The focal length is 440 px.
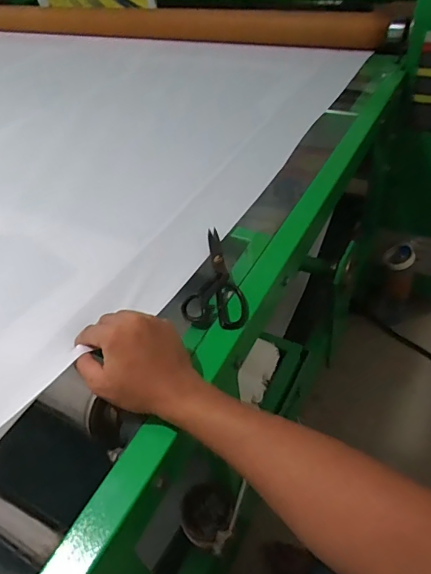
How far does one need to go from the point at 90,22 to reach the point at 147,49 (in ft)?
2.367

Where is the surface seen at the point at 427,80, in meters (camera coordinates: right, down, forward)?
(0.554, -0.539, 1.161)

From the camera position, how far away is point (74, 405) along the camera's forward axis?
492 millimetres

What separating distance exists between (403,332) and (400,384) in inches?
13.68

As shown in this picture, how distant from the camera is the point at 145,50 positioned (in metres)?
1.319

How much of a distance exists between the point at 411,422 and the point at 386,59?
1032 millimetres

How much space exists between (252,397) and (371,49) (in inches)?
39.32

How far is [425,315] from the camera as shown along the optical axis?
1.597 metres

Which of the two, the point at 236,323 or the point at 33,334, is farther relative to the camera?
the point at 33,334

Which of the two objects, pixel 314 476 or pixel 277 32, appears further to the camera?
pixel 277 32

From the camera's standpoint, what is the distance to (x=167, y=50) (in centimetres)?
128.7

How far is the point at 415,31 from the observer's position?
41.71 inches

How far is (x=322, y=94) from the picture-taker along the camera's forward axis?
1.031 metres

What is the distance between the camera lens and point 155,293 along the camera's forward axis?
1.917 feet

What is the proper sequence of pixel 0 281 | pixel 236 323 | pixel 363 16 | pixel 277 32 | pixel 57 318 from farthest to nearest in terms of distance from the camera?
1. pixel 277 32
2. pixel 363 16
3. pixel 0 281
4. pixel 57 318
5. pixel 236 323

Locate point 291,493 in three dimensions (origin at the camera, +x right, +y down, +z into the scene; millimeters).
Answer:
(62, 169, 365)

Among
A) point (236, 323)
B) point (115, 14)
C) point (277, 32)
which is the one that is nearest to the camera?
point (236, 323)

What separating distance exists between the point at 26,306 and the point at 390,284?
49.60 inches

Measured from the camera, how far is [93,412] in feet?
1.603

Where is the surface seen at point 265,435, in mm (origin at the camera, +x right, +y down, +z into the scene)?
(44, 129, 387)

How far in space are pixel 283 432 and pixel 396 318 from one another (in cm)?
137.8

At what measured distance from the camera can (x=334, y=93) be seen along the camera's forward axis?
1033 mm
